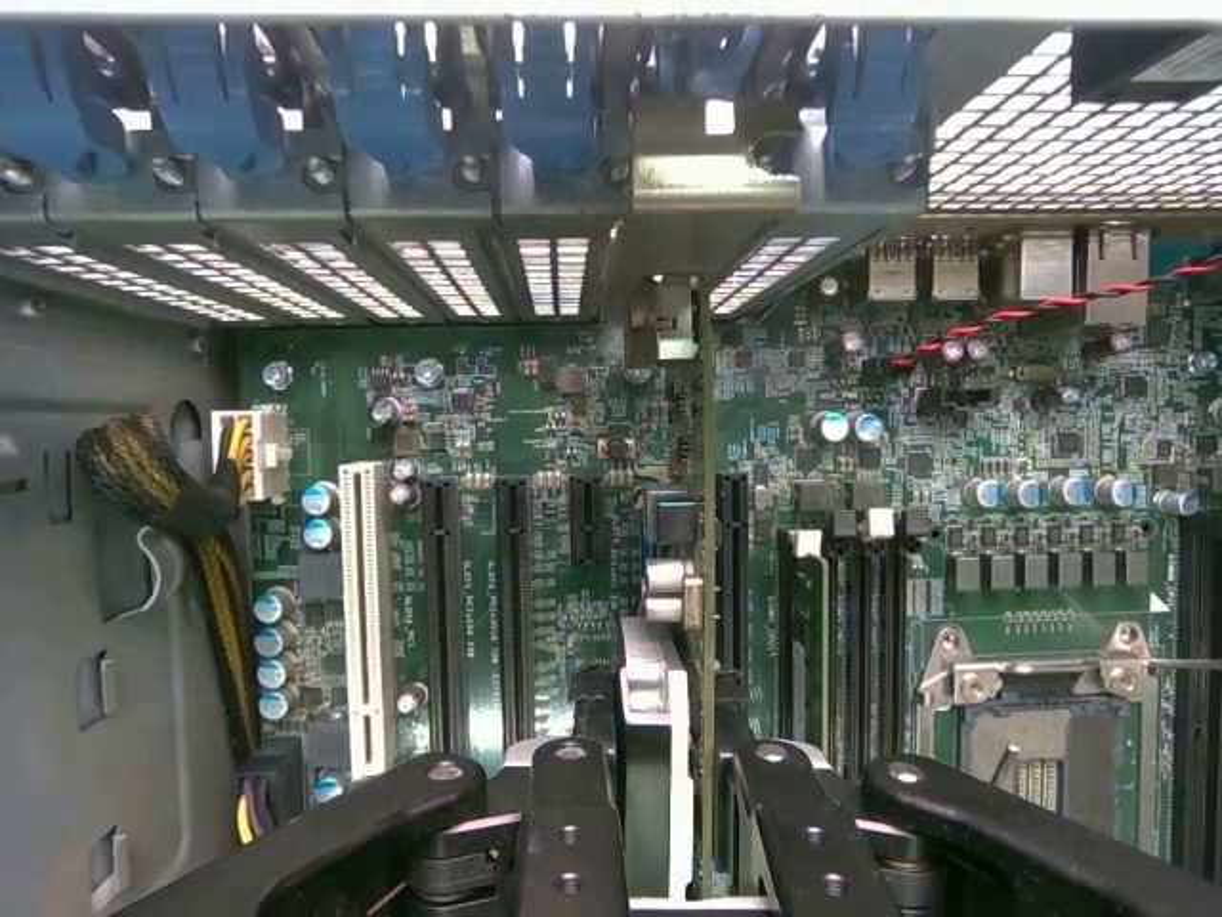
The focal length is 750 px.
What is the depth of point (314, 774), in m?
0.212
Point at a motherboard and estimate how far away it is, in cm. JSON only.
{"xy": [948, 562], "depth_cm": 22.2}
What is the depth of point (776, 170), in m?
0.106
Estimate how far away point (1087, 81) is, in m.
0.090
